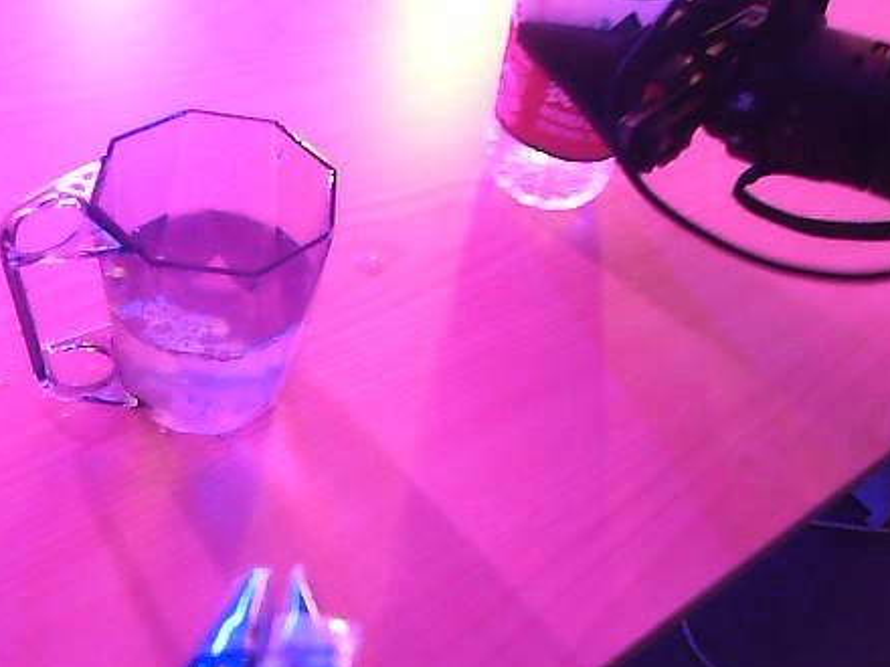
Identify whether the mug near x=211, y=271 is left or right of the gripper in the image.
=> left
